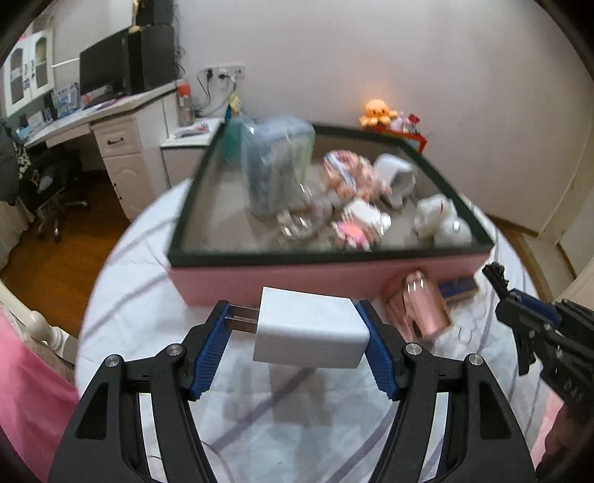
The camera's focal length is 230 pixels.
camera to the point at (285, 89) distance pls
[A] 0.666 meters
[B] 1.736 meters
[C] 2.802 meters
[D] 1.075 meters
[D]
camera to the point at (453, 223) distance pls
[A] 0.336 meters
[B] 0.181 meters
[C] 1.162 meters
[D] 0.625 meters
[B]
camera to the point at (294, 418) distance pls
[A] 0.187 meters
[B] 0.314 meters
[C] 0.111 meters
[C]
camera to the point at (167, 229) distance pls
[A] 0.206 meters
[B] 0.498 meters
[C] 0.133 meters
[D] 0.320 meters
[A]
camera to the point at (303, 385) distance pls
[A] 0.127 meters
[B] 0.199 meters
[A]
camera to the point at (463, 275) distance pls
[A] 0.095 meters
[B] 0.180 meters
[B]
